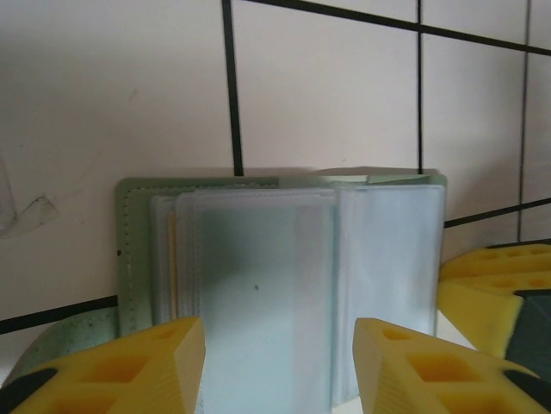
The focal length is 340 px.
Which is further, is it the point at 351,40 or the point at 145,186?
the point at 351,40

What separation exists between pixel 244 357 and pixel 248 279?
2.9 centimetres

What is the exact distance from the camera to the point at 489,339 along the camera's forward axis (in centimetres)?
14.5

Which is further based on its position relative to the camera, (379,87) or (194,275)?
(379,87)

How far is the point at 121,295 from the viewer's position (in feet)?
0.350

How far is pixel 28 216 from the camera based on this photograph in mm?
95

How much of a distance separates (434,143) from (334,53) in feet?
0.244

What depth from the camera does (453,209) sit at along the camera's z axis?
188mm

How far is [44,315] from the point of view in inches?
3.90

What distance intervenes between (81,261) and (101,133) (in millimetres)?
39

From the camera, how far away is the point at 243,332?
12.0 cm

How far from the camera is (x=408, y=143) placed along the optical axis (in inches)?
6.55

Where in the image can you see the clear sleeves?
(267, 259)

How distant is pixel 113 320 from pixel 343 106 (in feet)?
0.390

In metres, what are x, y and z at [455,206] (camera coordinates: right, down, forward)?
(0.101, -0.001, 0.189)

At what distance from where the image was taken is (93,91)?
0.327ft

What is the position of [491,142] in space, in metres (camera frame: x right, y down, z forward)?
(0.129, -0.039, 0.201)
